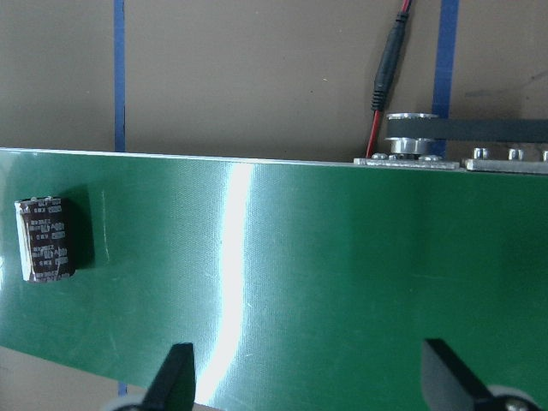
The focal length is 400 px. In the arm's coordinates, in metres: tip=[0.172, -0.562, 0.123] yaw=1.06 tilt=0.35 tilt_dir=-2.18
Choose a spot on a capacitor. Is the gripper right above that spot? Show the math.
Capacitor: at (46, 261)
Where the gripper would land: (334, 309)
Offset right in the image ≈ -0.179 m
Offset up in the image ≈ 0.021 m
Image right, in the arm's axes = (cos(yaw), sin(yaw)) = (cos(1.06), sin(1.06)) = (0.489, 0.872)
Image up, in the arm's axes = (-sin(yaw), cos(yaw)) = (-0.872, 0.489)
Move = offset right × image right + offset up × image up = -0.179 × (0.489, 0.872) + 0.021 × (-0.872, 0.489) = (-0.106, -0.146) m
Target = tip + move = (0.172, -0.562) + (-0.106, -0.146) = (0.066, -0.708) m
Distance to move = √((-0.106)² + (-0.146)²) = 0.180 m
Lined up (within 0.02 m)? 0.180 ≥ 0.02, so no
